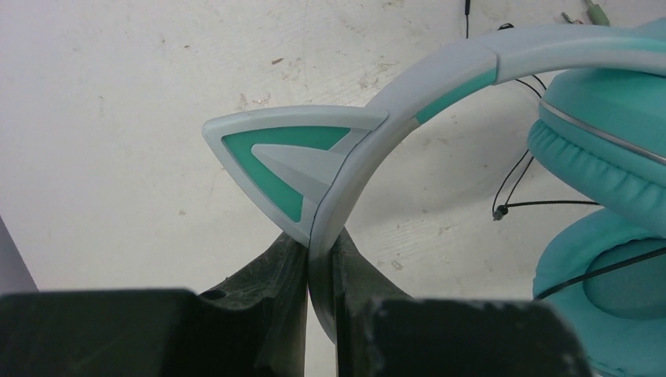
[INFO] Euclidean the spot at pixel column 297, row 224–the spot at pixel column 105, row 192 (cm): 37.0
[INFO] farther object (the spot at pixel column 297, row 224 | the spot at pixel column 170, row 243): spot at pixel column 170, row 243
[INFO] deeper object, the spot at pixel column 105, row 192 vs the spot at pixel column 265, row 301: spot at pixel column 105, row 192
[INFO] farther from viewpoint the spot at pixel column 71, row 256 vs the spot at pixel column 426, row 103: spot at pixel column 71, row 256
